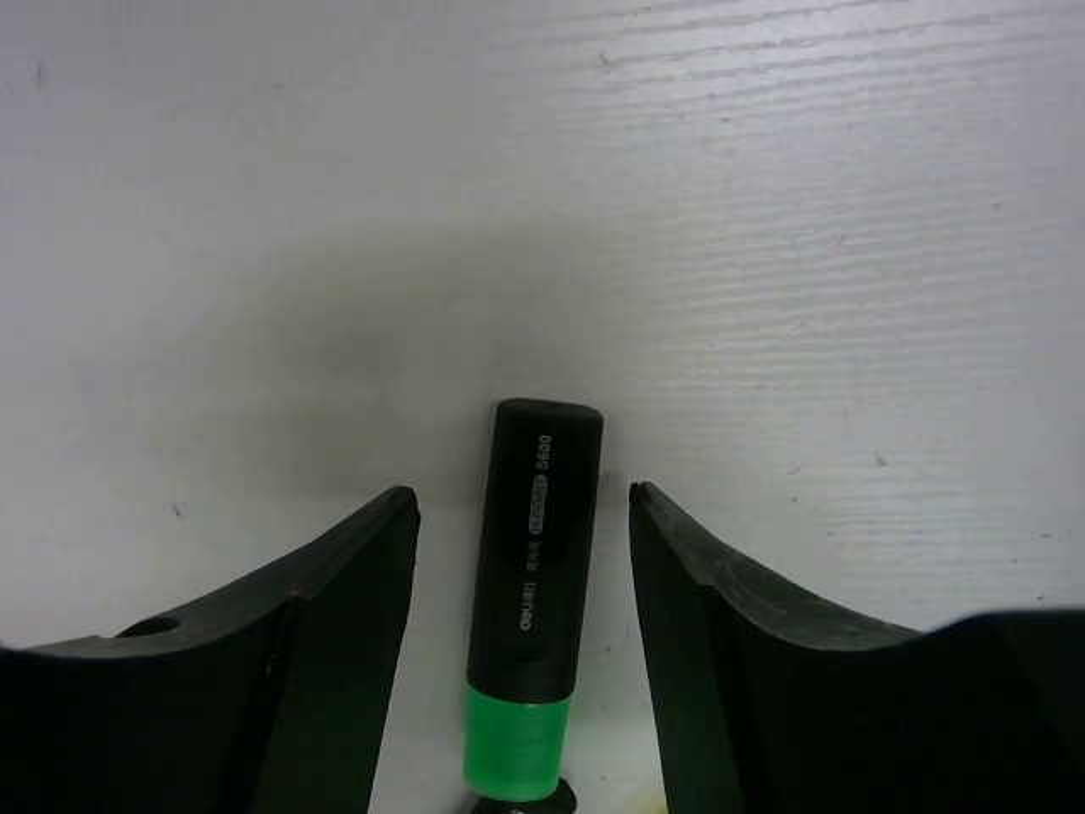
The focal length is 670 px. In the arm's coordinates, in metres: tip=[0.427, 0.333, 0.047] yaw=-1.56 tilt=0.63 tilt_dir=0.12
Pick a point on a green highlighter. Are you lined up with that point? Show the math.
Green highlighter: pixel (534, 579)
Spot straight below the gripper: (522, 498)
Gap right in the image: about 0.003 m
Gap up in the image: about -0.017 m
Image right, in the arm's axes = (cos(yaw), sin(yaw)) = (cos(-1.56), sin(-1.56)) = (0.011, -1.000)
Image up, in the arm's axes = (-sin(yaw), cos(yaw)) = (1.000, 0.011)
Move = gap right * image right + gap up * image up = 0.003 * (0.011, -1.000) + (-0.017) * (1.000, 0.011) = (-0.017, -0.003) m
Target = tip + move = (0.427, 0.333) + (-0.017, -0.003) = (0.410, 0.330) m
Distance to move = sqrt((-0.017)^2 + (-0.003)^2) = 0.017 m
Lined up (within 0.02 m)? 0.017 < 0.02, so yes
